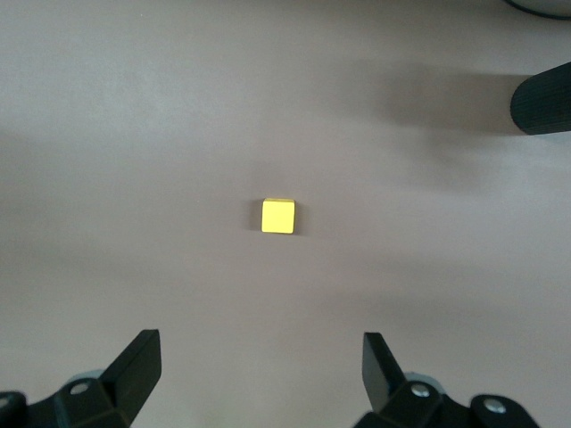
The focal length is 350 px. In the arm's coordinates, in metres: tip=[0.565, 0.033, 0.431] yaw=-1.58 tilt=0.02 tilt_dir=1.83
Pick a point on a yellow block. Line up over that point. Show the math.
Yellow block: at (278, 211)
Spot straight below the gripper: (282, 223)
Error right in the image ≈ -0.006 m
Error up in the image ≈ 0.019 m
Image right, in the arm's axes = (cos(yaw), sin(yaw)) = (cos(-1.58), sin(-1.58)) = (-0.009, -1.000)
Image up, in the arm's axes = (-sin(yaw), cos(yaw)) = (1.000, -0.009)
Move = error right × image right + error up × image up = -0.006 × (-0.009, -1.000) + 0.019 × (1.000, -0.009) = (0.019, 0.006) m
Target = tip + move = (0.565, 0.033) + (0.019, 0.006) = (0.584, 0.039) m
Length of the move = √(0.019² + 0.006²) = 0.01992 m
Lined up before moving (within 0.02 m)? 0.01992 < 0.02, so yes
